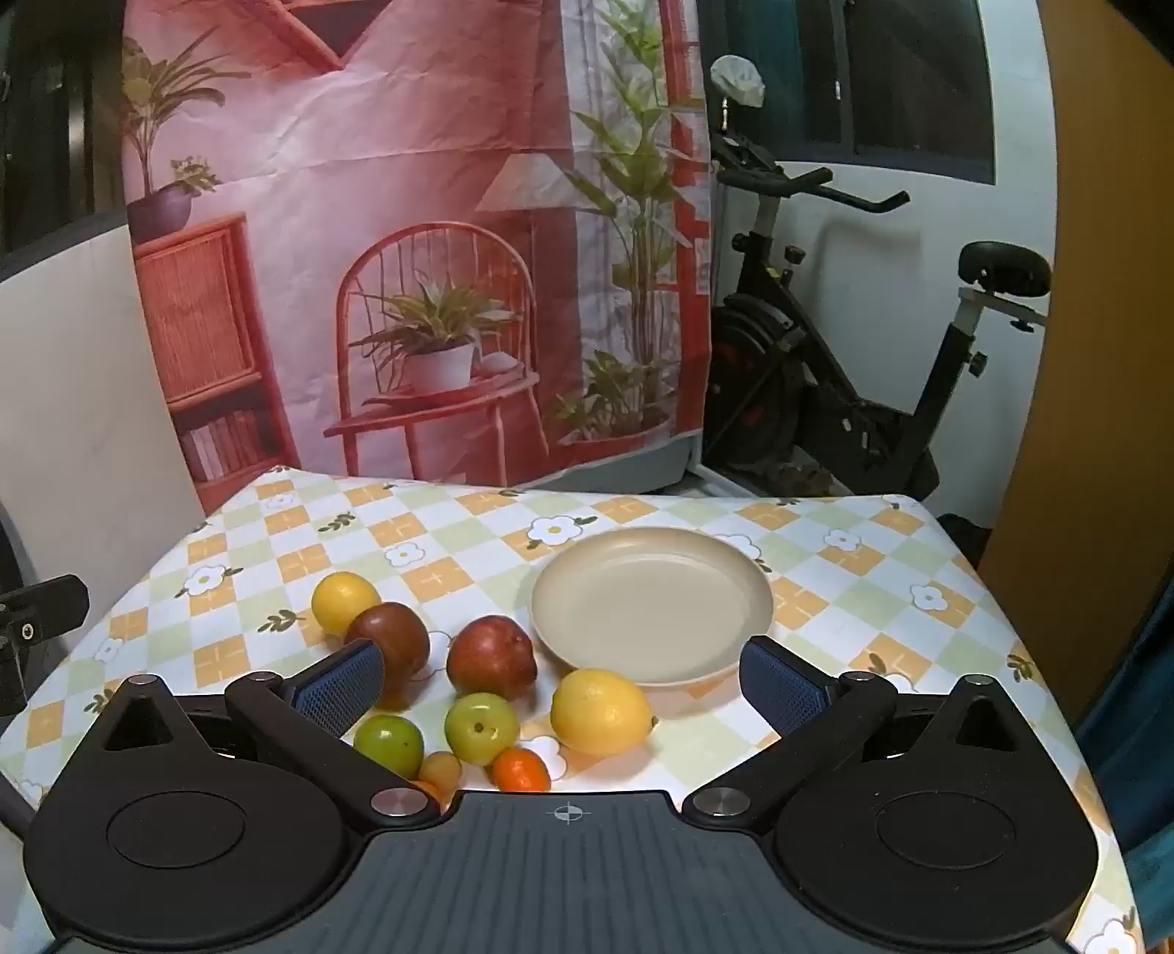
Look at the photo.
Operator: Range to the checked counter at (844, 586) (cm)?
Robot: 45.4 cm
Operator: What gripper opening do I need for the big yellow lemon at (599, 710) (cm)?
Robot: 6.3 cm
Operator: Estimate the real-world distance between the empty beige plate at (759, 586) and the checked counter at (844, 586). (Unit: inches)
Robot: 3.8 in
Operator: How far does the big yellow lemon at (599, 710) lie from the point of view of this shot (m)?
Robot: 0.308 m
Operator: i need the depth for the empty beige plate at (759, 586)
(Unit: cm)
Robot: 43.5 cm
